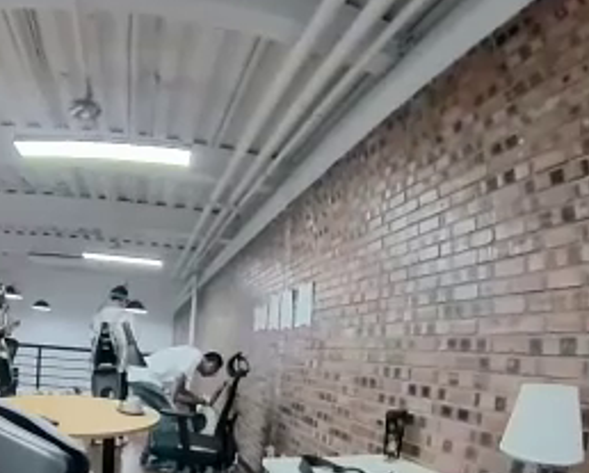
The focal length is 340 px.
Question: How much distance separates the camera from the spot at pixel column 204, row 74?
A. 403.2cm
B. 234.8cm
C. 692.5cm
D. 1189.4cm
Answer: B.

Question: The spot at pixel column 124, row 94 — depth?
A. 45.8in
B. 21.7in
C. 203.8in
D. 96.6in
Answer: D.

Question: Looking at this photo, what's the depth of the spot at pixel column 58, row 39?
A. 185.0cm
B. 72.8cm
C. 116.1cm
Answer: A.

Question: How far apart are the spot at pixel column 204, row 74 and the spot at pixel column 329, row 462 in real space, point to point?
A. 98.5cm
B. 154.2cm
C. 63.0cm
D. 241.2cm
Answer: D.

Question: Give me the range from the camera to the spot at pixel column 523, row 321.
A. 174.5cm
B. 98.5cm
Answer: B.

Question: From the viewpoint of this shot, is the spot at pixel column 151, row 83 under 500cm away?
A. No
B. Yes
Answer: B.

